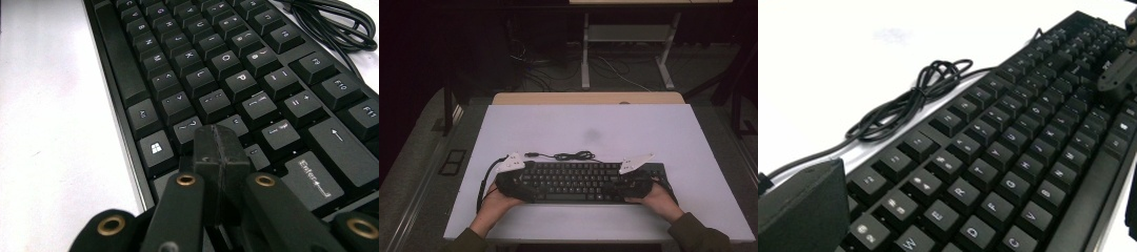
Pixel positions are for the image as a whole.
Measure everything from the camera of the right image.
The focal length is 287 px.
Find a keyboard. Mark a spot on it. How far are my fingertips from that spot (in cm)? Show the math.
Where the fingertips would meet: at (987, 166), depth ≈ 11.2 cm
Keyboard: at (992, 184), depth ≈ 16.4 cm
Forward = object depth - fingertip depth = 16.4 - 11.2 = 5.2 cm
Right of the fingertips ≈ 0.8 cm
Down from the fingertips ≈ 1.3 cm
Total distance = sqrt(forward^2 + right^2 + down^2) = sqrt(5.2^2 + 0.8^2 + 1.3^2) = 5.4 cm
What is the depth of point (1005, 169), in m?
0.173
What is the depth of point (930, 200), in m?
0.150
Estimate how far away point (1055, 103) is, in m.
0.220
